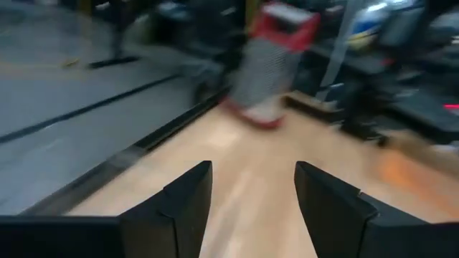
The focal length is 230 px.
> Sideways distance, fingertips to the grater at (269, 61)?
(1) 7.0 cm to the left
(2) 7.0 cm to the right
(2)
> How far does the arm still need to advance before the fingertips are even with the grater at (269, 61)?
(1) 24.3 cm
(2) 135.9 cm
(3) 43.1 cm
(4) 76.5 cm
(3)
